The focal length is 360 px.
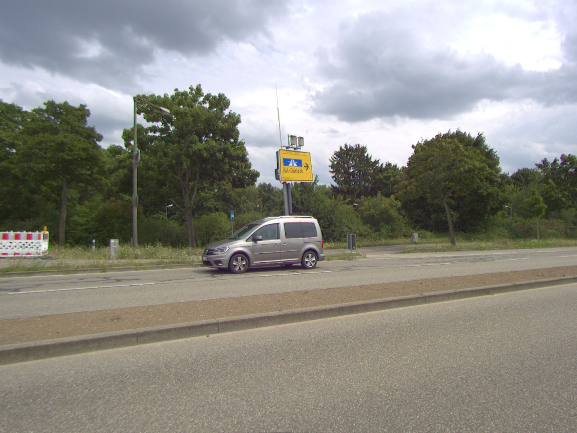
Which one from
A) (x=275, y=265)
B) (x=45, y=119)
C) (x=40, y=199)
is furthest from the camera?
(x=40, y=199)

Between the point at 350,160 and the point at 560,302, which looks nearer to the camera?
the point at 560,302

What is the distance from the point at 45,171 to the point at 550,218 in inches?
2428

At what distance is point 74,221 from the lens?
3023cm

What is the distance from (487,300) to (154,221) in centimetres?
2691

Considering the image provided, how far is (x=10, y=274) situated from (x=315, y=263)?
9.67m

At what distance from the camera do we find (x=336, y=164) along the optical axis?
2491 inches

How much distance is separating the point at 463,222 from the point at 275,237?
116 feet

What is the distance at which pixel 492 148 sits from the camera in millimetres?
41158

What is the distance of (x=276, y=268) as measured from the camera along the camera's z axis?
1174 centimetres

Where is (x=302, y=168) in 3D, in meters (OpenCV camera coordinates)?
(0.65, -2.20, 16.94)

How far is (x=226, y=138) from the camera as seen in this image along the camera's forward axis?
24.4 meters

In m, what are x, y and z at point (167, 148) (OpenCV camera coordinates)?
(-8.35, -4.53, 24.42)

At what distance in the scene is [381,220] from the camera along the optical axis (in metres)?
36.3

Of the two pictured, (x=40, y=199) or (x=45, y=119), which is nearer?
(x=45, y=119)

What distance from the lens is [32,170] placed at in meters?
31.4

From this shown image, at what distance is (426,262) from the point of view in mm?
13368

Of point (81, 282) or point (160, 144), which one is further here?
point (160, 144)

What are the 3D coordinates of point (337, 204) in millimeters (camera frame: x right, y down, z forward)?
(4519, -1045, 32793)

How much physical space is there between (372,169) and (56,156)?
47.4m

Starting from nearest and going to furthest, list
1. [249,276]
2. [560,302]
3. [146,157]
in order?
[560,302] → [249,276] → [146,157]

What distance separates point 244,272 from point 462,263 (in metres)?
7.97

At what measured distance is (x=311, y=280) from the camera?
8826mm
